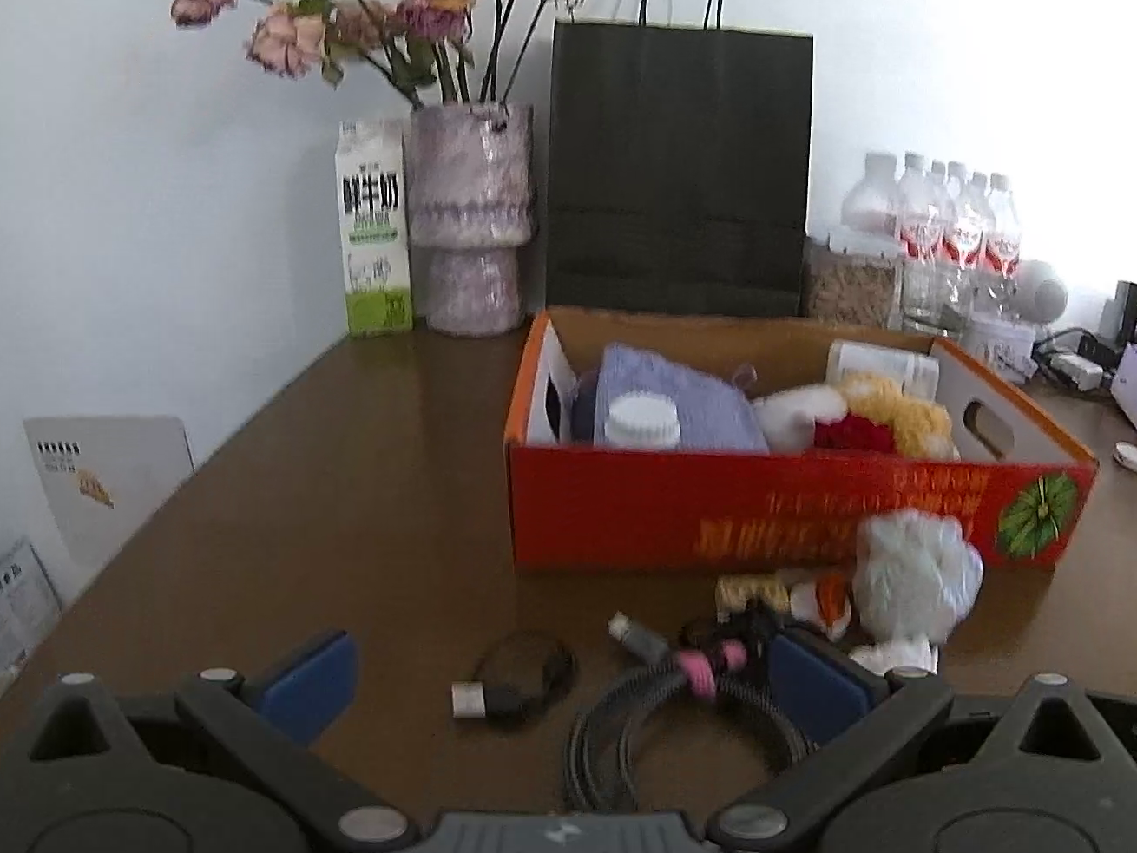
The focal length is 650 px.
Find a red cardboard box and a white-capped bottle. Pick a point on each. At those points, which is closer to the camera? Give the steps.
Red cardboard box: pixel (745, 502), depth ≈ 28.9 cm
White-capped bottle: pixel (642, 422), depth ≈ 34.0 cm
Depths: 28.9 < 34.0
Closer: red cardboard box
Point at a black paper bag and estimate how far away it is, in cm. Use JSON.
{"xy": [680, 173], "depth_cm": 56.5}
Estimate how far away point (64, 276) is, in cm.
76.2
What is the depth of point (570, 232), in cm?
60.4
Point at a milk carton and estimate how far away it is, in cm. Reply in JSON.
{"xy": [373, 229], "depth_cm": 62.5}
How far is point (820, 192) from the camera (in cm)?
65.4
